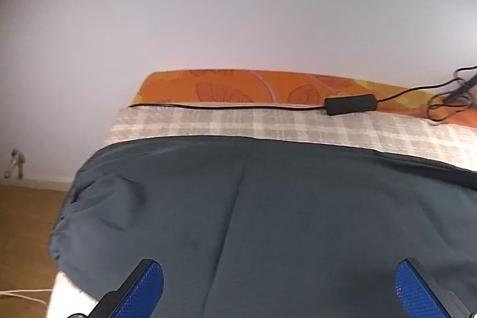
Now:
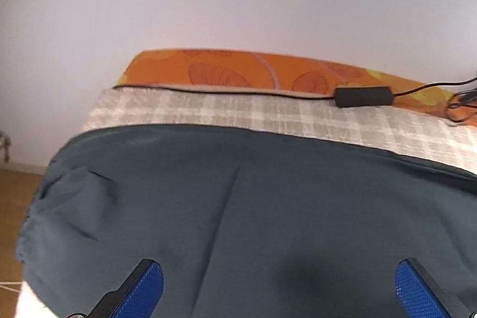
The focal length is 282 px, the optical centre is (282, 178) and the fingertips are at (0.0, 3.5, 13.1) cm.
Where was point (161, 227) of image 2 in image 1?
[182, 220]
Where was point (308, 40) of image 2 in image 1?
[300, 57]
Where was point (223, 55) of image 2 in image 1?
[225, 74]
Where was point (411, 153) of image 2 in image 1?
[394, 151]
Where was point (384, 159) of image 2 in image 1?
[370, 157]
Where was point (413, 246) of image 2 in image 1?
[399, 230]
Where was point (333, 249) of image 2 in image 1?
[328, 234]
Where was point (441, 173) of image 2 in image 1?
[422, 167]
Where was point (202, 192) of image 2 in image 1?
[215, 191]
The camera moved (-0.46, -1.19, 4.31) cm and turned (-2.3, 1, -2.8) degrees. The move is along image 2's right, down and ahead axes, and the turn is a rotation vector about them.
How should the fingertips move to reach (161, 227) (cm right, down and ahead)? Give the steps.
In image 1: (182, 220)
Lens distortion: too large to triangulate
Estimated depth ≈ 17.9 cm
Right of the camera ≈ -8.3 cm
Down from the camera ≈ 3.3 cm
Offset = (right, down, depth) - fingertips = (-8.3, 3.3, 17.9) - (0.0, 3.5, 13.1) = (-8.3, -0.2, 4.8) cm
Between the fingers? no
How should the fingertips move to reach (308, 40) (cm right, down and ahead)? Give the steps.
In image 1: (300, 57)
Lens distortion: too large to triangulate
Estimated depth ≈ 30.5 cm
Right of the camera ≈ 3.1 cm
Down from the camera ≈ -16.4 cm
Offset = (right, down, depth) - fingertips = (3.1, -16.4, 30.5) - (0.0, 3.5, 13.1) = (3.1, -19.9, 17.4) cm
Between the fingers? no
